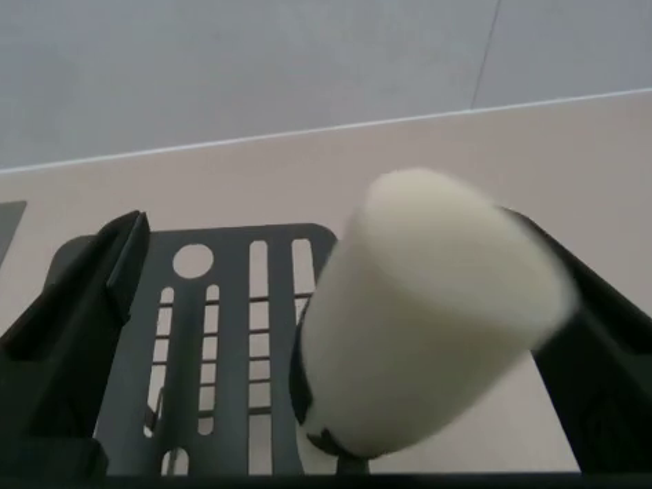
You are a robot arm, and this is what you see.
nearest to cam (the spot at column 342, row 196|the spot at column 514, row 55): the spot at column 342, row 196
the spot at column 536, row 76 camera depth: 645 mm
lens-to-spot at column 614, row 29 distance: 627 mm
